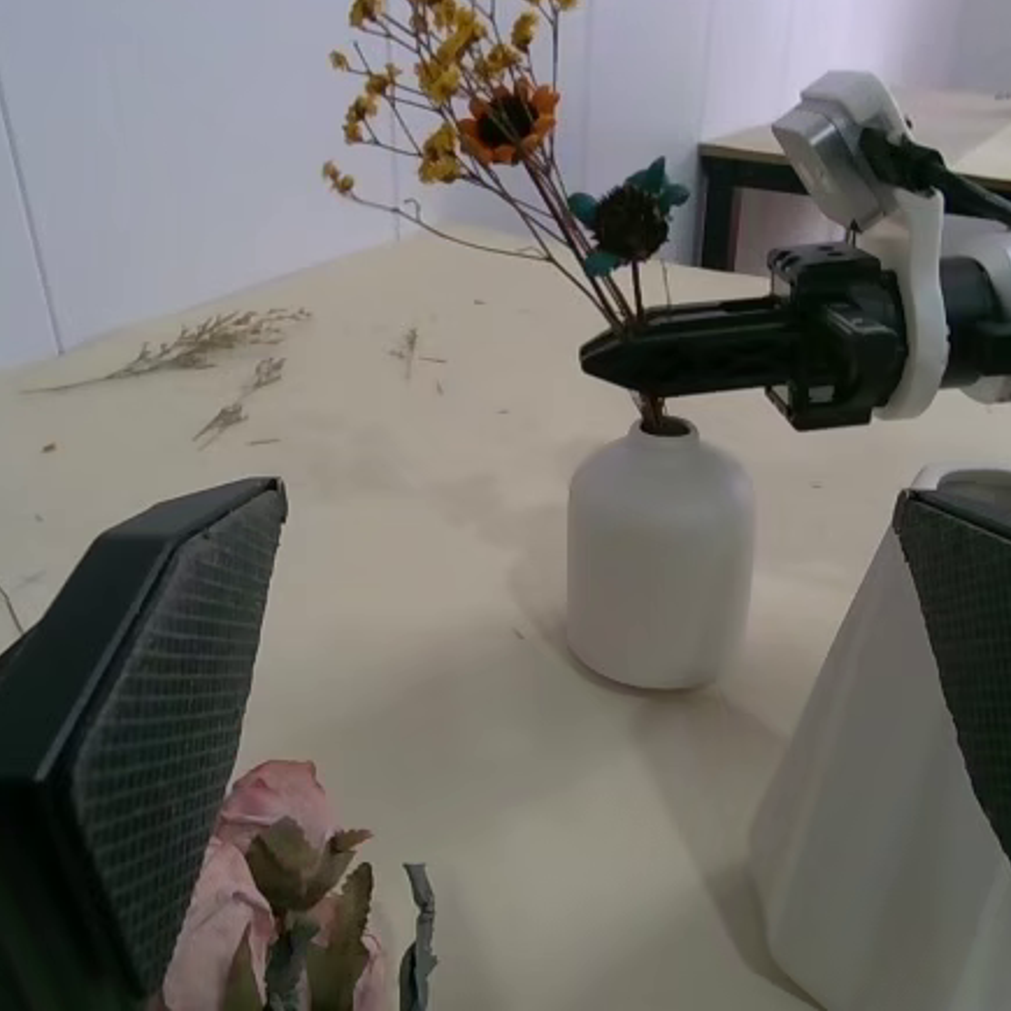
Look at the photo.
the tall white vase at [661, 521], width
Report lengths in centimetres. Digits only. 6.6
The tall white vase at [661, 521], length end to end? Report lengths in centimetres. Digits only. 9.4
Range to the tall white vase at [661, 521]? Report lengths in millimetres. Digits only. 319
